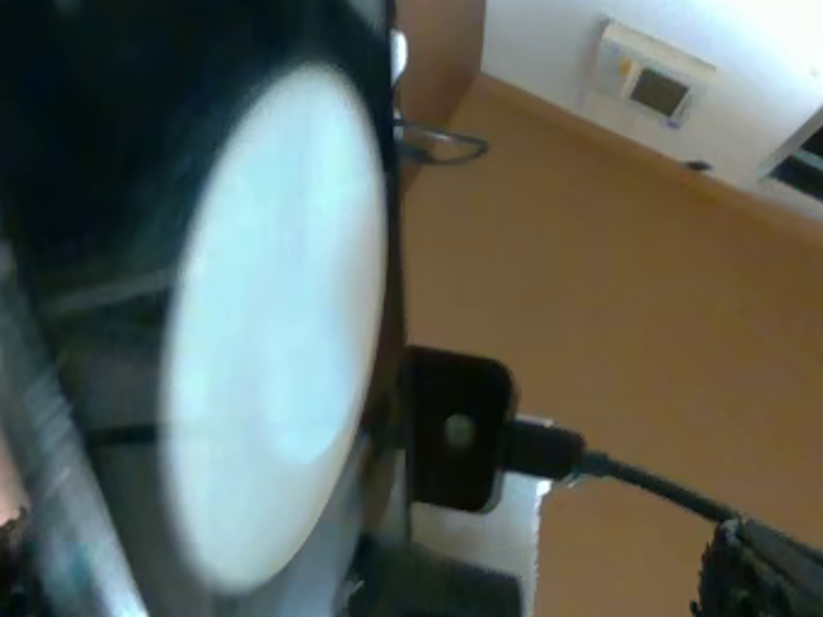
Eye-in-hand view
**How far should you strafe to line up with the phone?**
Should be 1.8 centimetres left.

**Gripper-frame vertical error to the phone?**
6.5 centimetres up in the wrist view.

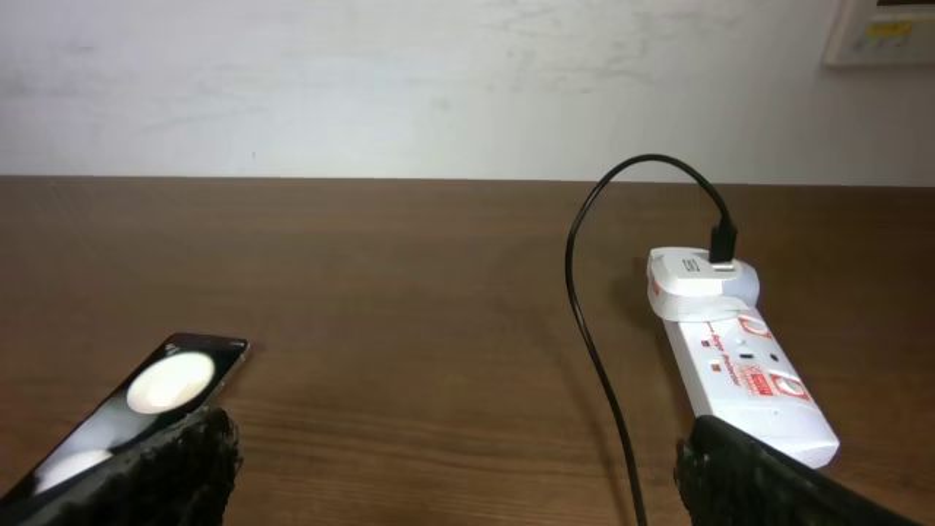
**How far should you strafe to line up with the phone?**
Should be 20.6 centimetres left.

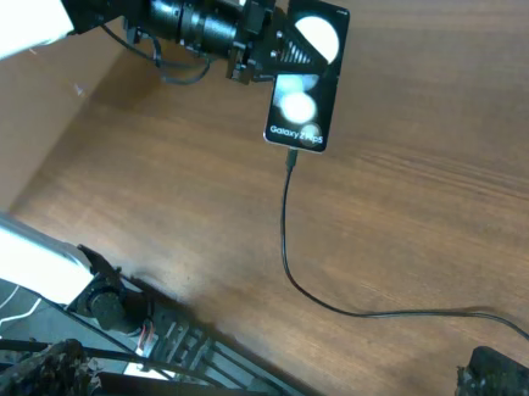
**How far should you strafe to line up with the phone?**
Should be 2.6 centimetres right.

